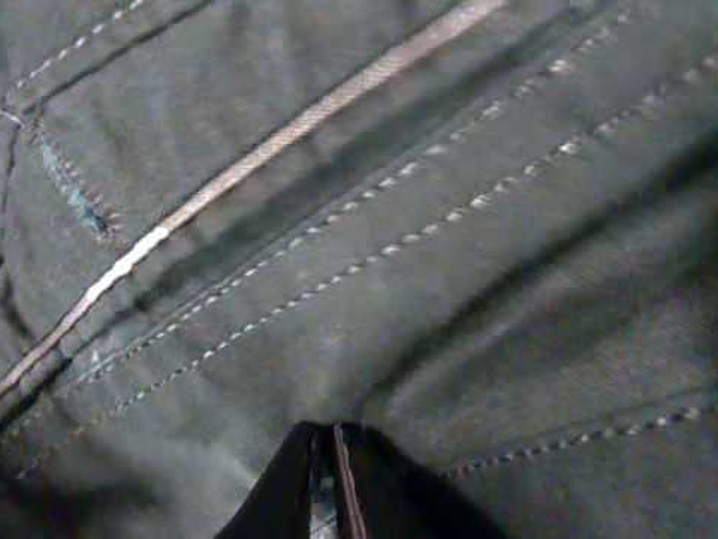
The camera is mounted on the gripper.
Q1. Report the depth value at pixel (470, 45). Answer in mm. Return JSON.
A1. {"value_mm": 75}

Q2. Which is farther away in this picture, pixel (17, 201) or the shorts located at (301, 210)? Return JSON.
A2. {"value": "pixel (17, 201)"}

Q3. What's the depth of pixel (20, 162) in this frame? Answer in mm. Return JSON.
A3. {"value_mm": 109}

Q4. Determine whether pixel (512, 174) is positioned at a distance of less than 100 millimetres from the camera. Return JSON.
A4. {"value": true}

Q5. is pixel (362, 378) more distant from the lens than pixel (51, 349)
Return JSON.
A5. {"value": false}

Q6. What distance separates pixel (259, 283) from the camera? Answer in mm. Return JSON.
A6. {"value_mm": 91}

